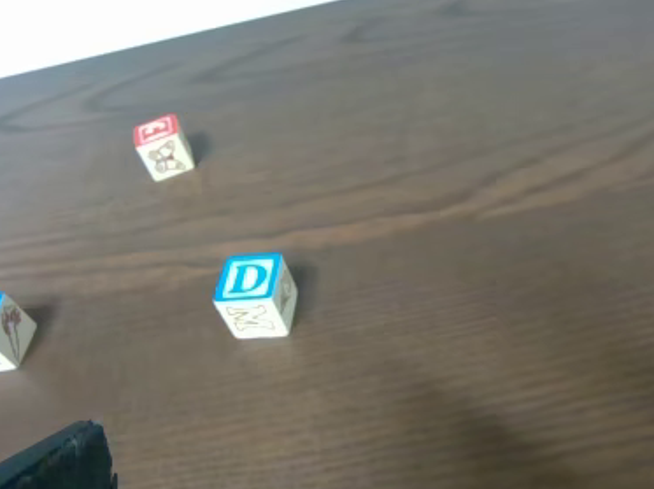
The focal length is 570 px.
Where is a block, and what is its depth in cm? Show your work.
Location: (256, 291)
Edges: (214, 296), (297, 296)
Size in pixels = 297 - 214 = 83 px
Physical size ≈ 4.1 cm
Distance from the camera = focal length × physical size / size in pixels = 570 × 4.1 / 83 = 28.2 cm
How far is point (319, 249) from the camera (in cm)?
32.4
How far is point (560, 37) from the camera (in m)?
0.440
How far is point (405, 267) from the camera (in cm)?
30.3
